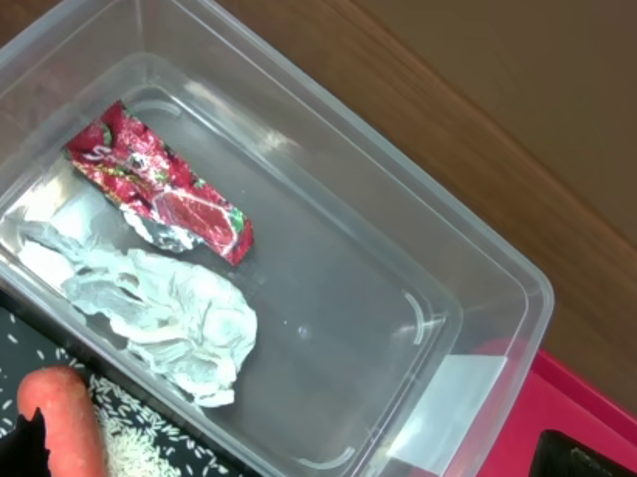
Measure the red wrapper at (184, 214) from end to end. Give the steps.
Actual size ≈ 13.7 cm
Edge pixels: (88, 126), (237, 262)
Size in pixels = √((237 - 88)² + (262 - 126)²) = 202 px
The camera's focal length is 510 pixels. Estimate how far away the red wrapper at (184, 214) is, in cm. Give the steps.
Distance = focal length · actual size / size in pixels = 510 · 13.7 / 202 = 34.6 cm
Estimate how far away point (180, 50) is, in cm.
33.6
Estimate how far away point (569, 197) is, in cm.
45.4
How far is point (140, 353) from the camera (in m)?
0.303
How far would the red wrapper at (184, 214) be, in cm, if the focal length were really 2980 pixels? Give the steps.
Distance = focal length · actual size / size in pixels = 2980 · 13.7 / 202 = 202.1 cm
